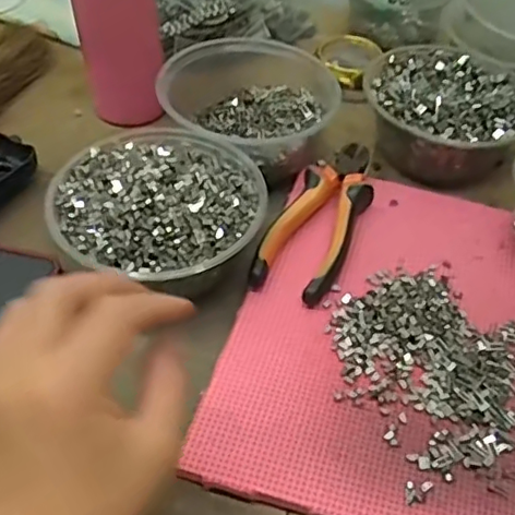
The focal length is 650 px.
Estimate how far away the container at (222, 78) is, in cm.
52.3
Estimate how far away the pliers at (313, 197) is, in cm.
46.3
